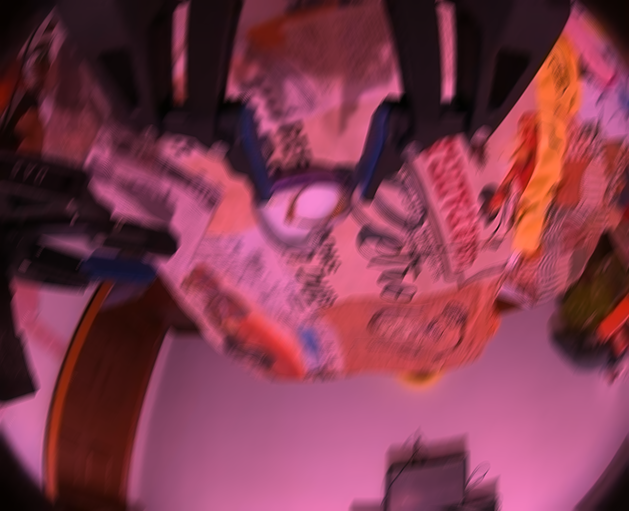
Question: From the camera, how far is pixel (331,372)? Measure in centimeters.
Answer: Approx. 71.5 cm

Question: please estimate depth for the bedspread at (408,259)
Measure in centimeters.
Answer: Approx. 32.7 cm

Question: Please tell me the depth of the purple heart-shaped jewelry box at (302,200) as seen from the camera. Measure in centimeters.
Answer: Approx. 23.4 cm

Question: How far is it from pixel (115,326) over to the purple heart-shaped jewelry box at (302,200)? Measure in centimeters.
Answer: Approx. 197.5 cm

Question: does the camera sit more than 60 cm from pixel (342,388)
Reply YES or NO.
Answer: YES

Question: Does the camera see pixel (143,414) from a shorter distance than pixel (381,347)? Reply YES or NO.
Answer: NO

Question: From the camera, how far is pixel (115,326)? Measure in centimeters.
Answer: Approx. 134.5 cm

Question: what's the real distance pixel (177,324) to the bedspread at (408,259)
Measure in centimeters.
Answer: Approx. 225.9 cm

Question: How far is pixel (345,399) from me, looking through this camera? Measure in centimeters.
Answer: Approx. 117.9 cm

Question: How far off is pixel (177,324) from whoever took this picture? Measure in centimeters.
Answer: Approx. 196.5 cm

